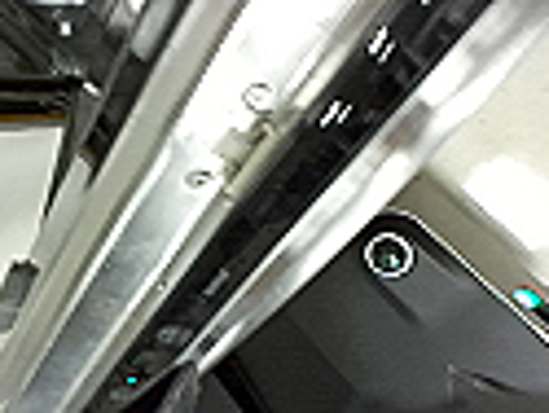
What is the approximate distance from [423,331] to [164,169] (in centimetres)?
41.7

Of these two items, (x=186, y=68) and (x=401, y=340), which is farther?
(x=401, y=340)

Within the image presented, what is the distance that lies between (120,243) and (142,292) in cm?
3.2

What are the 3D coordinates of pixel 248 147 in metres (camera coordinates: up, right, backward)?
(0.028, -0.013, -0.190)

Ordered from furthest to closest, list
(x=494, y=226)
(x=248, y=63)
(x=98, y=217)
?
(x=494, y=226), (x=98, y=217), (x=248, y=63)

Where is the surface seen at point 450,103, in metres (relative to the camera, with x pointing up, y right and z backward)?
(0.051, 0.087, -0.199)

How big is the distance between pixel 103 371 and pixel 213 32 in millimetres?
205

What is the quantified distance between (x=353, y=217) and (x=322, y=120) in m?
0.065

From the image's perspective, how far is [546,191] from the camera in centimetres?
66.1

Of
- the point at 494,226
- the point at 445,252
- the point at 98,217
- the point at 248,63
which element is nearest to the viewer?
the point at 248,63

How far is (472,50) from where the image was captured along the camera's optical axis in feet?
0.610

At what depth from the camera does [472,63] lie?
0.619 ft

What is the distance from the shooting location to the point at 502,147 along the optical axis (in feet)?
2.196

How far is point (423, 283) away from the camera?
47.9cm

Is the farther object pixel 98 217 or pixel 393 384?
pixel 393 384

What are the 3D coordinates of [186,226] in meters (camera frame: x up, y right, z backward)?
(-0.010, -0.045, -0.200)

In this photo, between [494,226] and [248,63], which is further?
[494,226]

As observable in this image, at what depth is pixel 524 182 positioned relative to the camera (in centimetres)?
66.9

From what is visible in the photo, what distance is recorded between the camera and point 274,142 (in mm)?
191

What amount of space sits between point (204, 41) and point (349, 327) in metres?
0.449

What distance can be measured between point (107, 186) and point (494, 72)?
0.641ft

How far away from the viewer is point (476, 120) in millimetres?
672

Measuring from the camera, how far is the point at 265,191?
20.6cm
